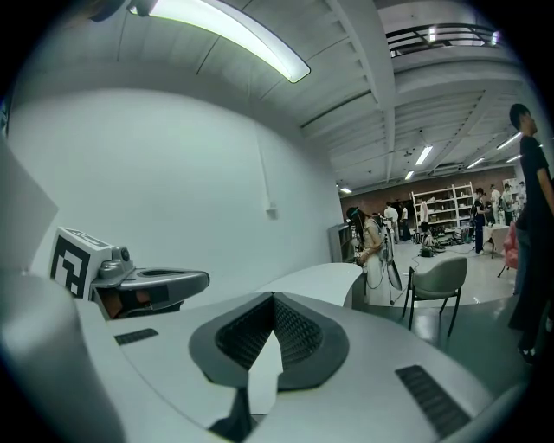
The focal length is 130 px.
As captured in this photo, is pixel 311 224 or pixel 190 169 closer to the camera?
pixel 190 169

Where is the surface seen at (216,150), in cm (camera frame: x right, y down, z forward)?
(-37.5, -50.3, 73.9)

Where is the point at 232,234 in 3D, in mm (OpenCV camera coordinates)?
(-255, 39, 772)

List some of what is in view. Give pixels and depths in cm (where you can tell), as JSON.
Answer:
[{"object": "table", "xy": [320, 278], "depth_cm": 86.7}, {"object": "chair", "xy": [437, 278]}]

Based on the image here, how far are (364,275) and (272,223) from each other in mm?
1392

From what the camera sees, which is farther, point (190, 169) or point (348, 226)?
point (348, 226)

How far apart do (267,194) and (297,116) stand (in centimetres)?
134.5

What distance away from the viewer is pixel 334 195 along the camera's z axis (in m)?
2.167

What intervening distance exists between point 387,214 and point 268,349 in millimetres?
5035

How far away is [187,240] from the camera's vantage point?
0.587 m

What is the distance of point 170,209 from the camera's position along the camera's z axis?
542 millimetres

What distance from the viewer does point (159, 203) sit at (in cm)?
50.5

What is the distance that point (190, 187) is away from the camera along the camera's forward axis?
2.023 feet

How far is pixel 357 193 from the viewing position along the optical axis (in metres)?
4.780

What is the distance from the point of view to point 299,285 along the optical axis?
31.78 inches

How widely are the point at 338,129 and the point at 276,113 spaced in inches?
46.29

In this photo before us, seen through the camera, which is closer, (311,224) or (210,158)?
(210,158)

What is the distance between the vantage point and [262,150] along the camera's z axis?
3.390ft
